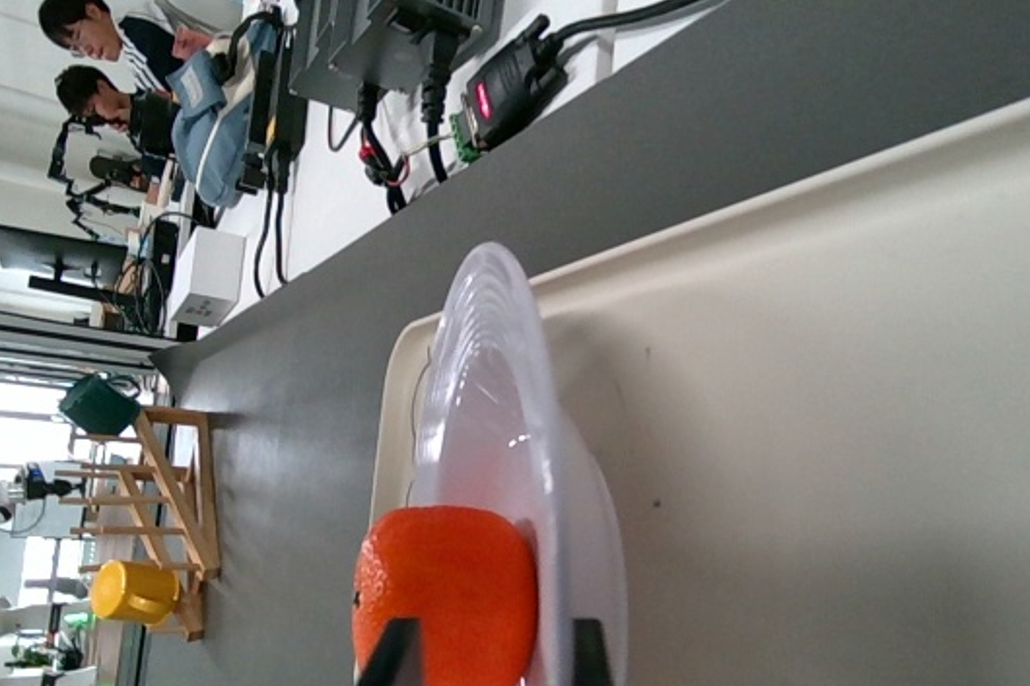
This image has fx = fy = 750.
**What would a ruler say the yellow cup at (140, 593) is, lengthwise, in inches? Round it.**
4in

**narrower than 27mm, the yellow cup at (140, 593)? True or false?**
false

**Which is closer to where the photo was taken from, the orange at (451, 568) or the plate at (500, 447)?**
the orange

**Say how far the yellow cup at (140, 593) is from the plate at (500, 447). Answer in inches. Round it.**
30in

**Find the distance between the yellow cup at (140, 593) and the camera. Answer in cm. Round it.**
85cm

